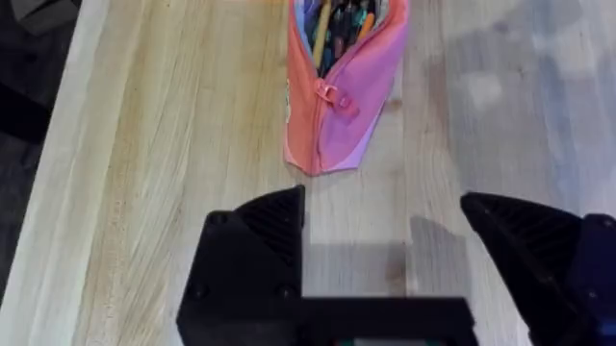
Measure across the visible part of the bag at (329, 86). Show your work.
Physical size ≈ 10.2 cm
Opposite edges: (287, 85), (390, 88)
Size in the image = √((390 − 287)² + (88 − 85)²) = 103 px
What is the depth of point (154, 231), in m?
0.363
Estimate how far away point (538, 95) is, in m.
0.355
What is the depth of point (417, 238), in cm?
33.0
